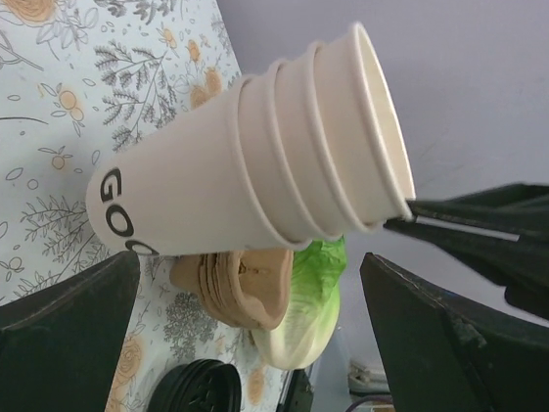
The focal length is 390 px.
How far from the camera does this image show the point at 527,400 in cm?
6.3

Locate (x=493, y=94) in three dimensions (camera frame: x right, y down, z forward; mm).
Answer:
(251, -128, 453)

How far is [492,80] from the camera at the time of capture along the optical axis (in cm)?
44.6

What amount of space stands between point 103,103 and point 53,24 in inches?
2.14

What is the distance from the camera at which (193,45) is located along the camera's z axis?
37.6 centimetres

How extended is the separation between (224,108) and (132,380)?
0.206 metres

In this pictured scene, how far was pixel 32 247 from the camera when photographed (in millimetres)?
205

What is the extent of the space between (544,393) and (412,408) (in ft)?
0.174

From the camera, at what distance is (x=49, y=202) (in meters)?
0.218

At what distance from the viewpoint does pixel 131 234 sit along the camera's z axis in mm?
200

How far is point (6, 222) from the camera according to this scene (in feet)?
0.635

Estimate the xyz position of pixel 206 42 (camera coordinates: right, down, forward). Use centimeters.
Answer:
(-7.1, -17.1, 40.1)

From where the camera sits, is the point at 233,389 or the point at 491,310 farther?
the point at 233,389

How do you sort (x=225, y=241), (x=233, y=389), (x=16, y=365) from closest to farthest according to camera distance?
(x=16, y=365) < (x=225, y=241) < (x=233, y=389)

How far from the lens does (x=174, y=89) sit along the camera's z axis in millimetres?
341

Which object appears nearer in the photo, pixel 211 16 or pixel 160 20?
pixel 160 20

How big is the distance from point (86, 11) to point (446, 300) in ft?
0.933

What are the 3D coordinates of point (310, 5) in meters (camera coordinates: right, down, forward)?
(0.041, -0.231, 0.448)

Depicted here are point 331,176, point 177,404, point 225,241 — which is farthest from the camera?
point 177,404

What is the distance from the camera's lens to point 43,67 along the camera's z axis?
8.81 inches

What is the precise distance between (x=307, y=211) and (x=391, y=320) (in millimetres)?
54

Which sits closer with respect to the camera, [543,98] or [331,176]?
[331,176]

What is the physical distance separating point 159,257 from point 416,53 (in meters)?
0.365
